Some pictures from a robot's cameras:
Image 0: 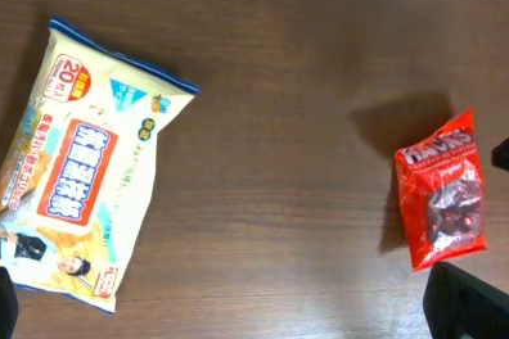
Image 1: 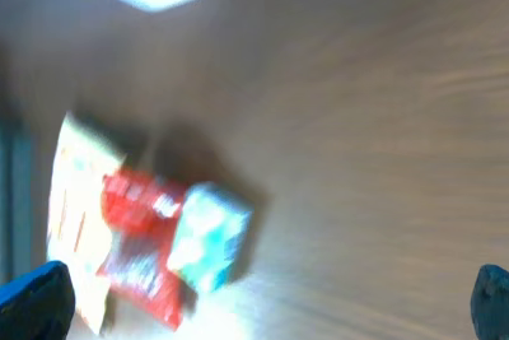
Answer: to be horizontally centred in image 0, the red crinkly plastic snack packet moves left.
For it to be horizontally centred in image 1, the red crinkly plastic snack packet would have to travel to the right.
